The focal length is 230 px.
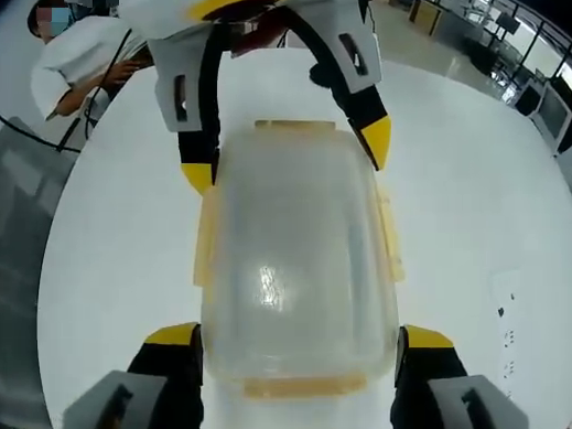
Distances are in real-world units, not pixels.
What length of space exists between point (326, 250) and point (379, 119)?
9.2cm

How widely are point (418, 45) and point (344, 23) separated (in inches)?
137.30

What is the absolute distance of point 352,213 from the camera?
16.6cm

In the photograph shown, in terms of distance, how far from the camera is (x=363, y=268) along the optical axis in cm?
14.9

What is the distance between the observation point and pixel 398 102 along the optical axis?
31.2 cm

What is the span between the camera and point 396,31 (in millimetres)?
2299

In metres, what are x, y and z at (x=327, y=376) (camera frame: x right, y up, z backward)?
(0.025, -0.100, -0.117)

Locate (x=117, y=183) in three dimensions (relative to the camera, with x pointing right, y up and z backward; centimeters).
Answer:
(-21.2, 3.8, -23.4)

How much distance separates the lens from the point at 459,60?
219.3cm

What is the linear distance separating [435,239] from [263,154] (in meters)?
0.193

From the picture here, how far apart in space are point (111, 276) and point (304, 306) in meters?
0.197

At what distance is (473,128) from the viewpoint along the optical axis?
30.5 centimetres

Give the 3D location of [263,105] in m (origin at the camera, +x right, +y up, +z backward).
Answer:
(-0.031, 0.149, -0.292)

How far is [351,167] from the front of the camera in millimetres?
181

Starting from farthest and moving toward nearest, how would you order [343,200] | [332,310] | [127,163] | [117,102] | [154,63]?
1. [117,102]
2. [127,163]
3. [343,200]
4. [332,310]
5. [154,63]

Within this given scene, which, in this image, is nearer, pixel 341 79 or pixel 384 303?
pixel 341 79

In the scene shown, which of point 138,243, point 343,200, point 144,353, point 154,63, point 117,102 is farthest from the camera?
point 117,102

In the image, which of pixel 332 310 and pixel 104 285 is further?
pixel 104 285

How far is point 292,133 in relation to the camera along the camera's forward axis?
193mm

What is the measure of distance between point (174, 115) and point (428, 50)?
3.582 m

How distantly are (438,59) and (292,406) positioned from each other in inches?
137.73

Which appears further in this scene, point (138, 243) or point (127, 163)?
point (127, 163)

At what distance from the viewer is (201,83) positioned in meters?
0.105
